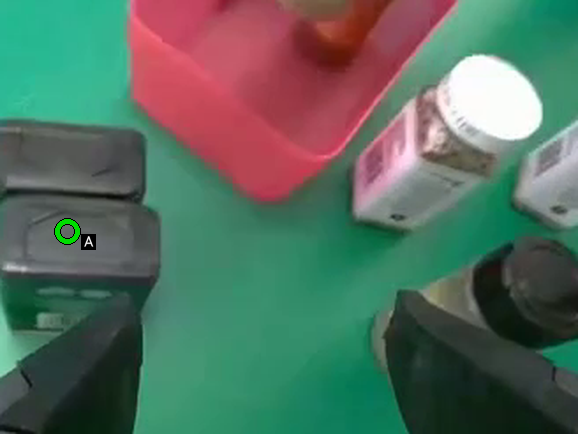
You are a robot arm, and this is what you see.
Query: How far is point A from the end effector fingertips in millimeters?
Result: ~113 millimetres
